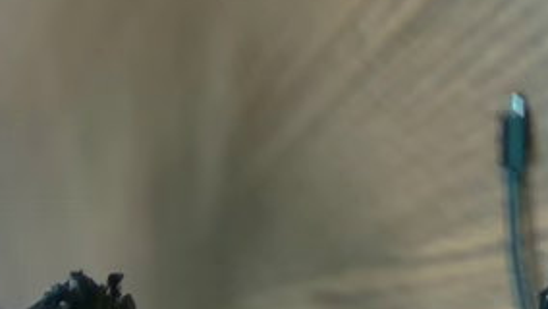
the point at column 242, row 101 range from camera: 382 mm
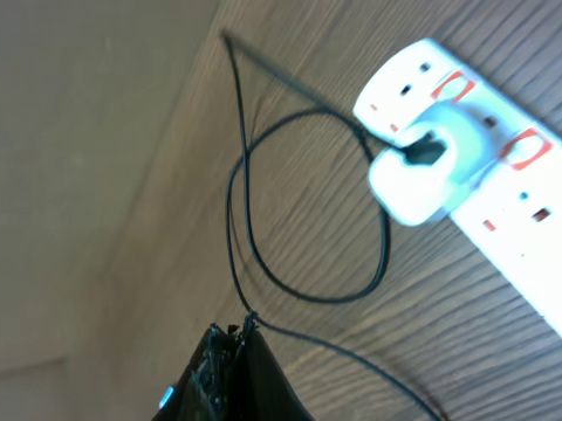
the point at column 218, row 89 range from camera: 451 mm
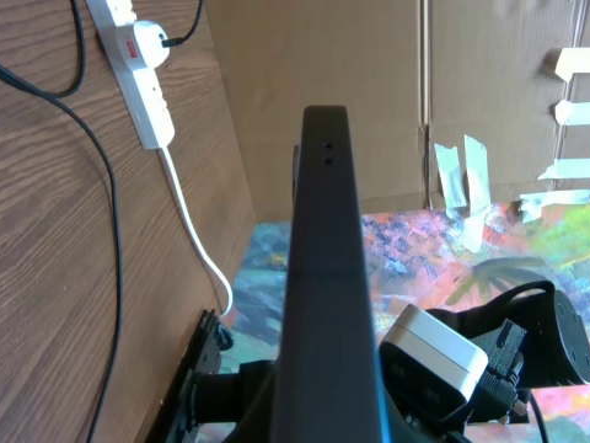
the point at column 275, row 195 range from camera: 1018 mm
